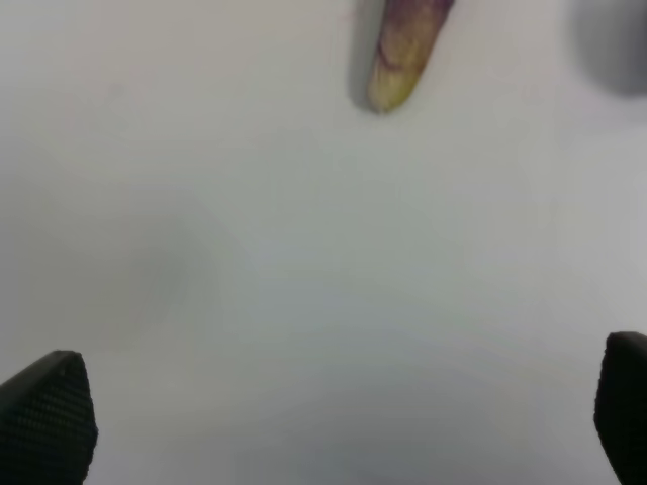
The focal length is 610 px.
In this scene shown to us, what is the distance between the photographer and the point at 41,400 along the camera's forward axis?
0.331ft

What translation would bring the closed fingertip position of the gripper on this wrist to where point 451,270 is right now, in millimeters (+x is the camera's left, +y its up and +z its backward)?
(-63, 14, -212)

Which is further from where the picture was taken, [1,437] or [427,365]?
[427,365]

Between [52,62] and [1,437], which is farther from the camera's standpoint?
[52,62]

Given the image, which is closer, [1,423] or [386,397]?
[1,423]

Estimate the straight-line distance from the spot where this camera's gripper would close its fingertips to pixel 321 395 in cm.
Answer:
23.2

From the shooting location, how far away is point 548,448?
0.329m

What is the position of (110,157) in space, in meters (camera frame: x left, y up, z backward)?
(0.124, 0.050, -0.356)

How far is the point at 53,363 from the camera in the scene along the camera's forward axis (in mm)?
109

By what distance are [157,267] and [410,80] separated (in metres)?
0.175

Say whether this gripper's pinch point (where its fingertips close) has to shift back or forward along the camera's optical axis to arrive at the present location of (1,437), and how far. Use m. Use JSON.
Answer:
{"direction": "back", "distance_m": 0.029}

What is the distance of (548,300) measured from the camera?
32.6cm

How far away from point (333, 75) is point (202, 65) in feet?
0.242

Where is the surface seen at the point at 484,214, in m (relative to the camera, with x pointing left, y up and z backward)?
(-0.084, 0.016, -0.328)

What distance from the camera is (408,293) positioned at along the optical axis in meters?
0.336

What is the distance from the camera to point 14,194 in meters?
0.366

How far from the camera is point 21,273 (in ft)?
1.204

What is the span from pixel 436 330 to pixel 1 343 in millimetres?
256

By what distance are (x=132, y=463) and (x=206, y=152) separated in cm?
18.6

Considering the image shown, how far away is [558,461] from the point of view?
0.329m

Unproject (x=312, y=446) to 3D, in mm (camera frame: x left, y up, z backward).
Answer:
(8, -113, -347)

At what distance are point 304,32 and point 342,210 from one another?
3.88 inches

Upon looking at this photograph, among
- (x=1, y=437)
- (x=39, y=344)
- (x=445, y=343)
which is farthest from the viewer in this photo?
(x=39, y=344)

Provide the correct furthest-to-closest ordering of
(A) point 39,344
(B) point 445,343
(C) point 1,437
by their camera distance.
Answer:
(A) point 39,344
(B) point 445,343
(C) point 1,437

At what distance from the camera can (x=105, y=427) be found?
0.364 m

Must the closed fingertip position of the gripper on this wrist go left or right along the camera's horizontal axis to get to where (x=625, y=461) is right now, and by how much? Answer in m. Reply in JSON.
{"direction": "right", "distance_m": 0.050}

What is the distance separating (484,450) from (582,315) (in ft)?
0.291
